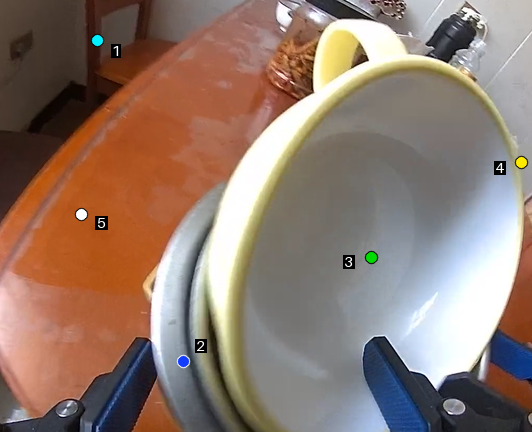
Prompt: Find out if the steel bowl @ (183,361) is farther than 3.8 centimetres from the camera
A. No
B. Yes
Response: B. Yes

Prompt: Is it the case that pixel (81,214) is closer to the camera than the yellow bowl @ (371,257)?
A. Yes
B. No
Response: B. No

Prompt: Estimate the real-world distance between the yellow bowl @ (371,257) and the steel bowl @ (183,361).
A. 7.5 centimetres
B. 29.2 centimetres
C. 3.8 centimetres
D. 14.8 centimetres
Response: A. 7.5 centimetres

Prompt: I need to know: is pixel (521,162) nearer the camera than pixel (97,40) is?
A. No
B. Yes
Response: A. No

